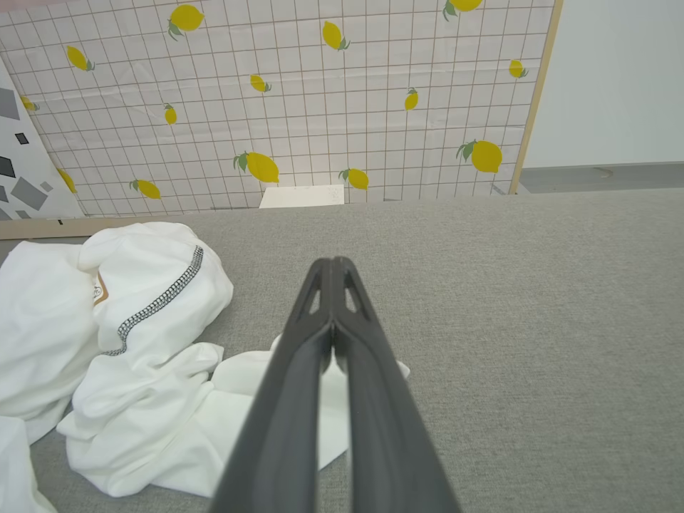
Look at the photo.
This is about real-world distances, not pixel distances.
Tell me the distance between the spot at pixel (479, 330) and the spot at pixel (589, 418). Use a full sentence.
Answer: The spot at pixel (479, 330) and the spot at pixel (589, 418) are 83 millimeters apart.
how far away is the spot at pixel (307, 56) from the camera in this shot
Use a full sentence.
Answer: The image puts the spot at pixel (307, 56) at a depth of 760 millimeters.
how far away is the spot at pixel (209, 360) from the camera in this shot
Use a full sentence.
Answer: The camera sees the spot at pixel (209, 360) at a depth of 241 millimeters.
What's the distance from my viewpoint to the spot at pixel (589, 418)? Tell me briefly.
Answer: The spot at pixel (589, 418) sits 218 millimeters from the camera.
